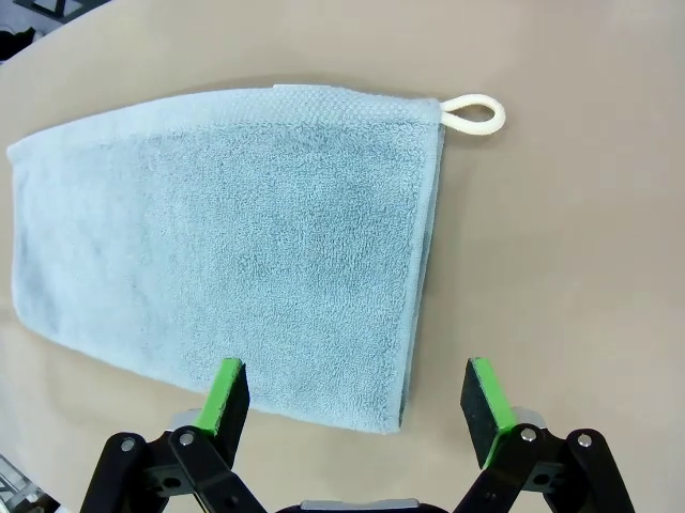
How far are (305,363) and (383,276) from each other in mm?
68

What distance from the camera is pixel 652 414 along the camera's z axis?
0.543 feet

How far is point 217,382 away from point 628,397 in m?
0.21

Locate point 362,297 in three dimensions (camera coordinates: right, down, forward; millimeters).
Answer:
(9, 17, 193)

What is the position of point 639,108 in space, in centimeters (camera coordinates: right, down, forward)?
(14.6, -7.7, 14.0)

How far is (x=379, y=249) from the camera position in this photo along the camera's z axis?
18.6 cm

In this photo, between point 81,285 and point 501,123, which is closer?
point 501,123

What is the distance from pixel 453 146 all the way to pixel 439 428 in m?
0.15

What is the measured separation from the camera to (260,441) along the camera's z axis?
236mm

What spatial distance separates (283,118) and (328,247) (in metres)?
0.07

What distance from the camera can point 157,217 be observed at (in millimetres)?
216

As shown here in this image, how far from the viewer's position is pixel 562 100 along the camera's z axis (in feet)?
0.50

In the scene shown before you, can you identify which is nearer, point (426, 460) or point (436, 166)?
point (436, 166)

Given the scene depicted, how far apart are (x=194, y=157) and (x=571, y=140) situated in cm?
19.8

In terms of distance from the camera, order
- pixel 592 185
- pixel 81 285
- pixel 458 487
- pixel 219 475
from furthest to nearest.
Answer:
1. pixel 81 285
2. pixel 458 487
3. pixel 592 185
4. pixel 219 475

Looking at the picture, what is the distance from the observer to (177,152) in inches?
8.06

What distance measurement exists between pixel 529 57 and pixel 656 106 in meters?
0.07

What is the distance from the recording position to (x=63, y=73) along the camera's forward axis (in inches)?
8.69

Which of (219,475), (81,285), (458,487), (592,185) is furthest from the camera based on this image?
(81,285)

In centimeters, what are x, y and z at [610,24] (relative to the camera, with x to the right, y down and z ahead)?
(13.5, -12.1, 13.4)

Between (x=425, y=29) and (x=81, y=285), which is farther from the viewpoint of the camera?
(x=81, y=285)

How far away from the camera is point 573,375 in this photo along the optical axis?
17.6 cm

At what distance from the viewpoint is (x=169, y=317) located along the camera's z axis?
0.753 feet
